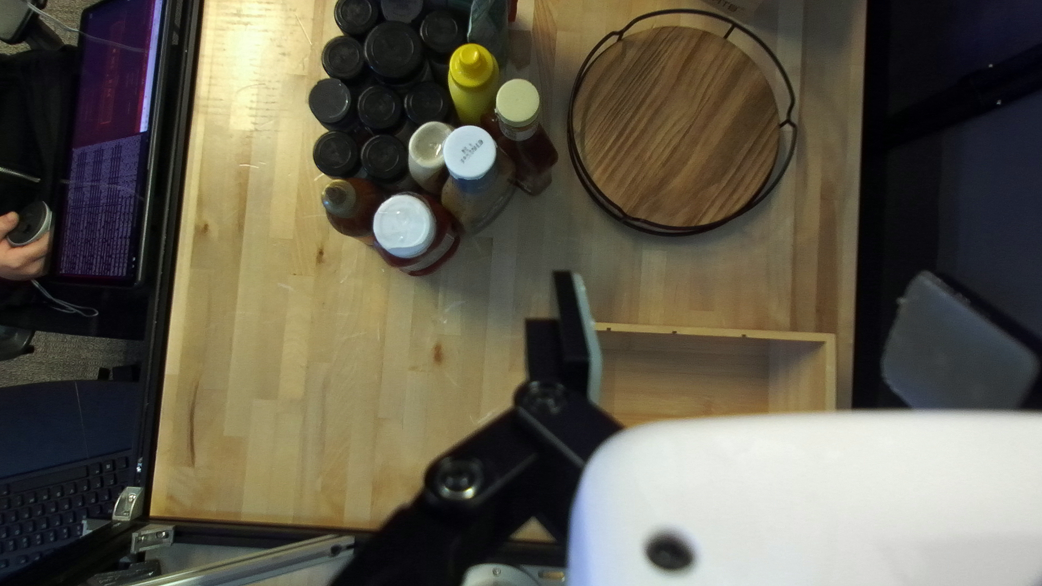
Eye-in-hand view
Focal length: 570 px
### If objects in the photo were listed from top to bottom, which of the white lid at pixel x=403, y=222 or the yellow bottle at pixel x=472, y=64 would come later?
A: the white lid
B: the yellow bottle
A

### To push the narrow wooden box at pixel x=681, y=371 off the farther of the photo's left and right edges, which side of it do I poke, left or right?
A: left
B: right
B

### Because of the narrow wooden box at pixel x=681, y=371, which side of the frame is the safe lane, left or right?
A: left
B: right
A

